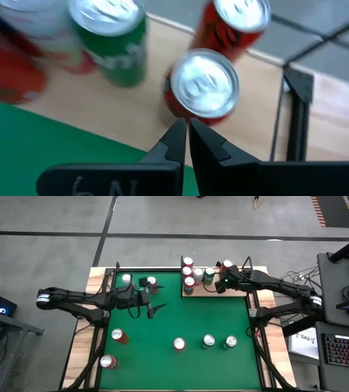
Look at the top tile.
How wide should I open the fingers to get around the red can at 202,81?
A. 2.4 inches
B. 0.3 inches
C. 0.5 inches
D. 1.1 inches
A.

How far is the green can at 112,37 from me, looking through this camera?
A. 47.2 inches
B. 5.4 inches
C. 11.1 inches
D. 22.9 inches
B.

